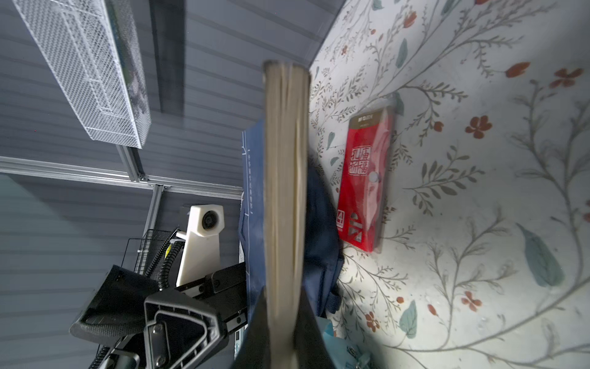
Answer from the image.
real length of the red packet at <366, 185> ... 163 mm.
depth reading for the red packet at <366, 185> ... 253 mm.
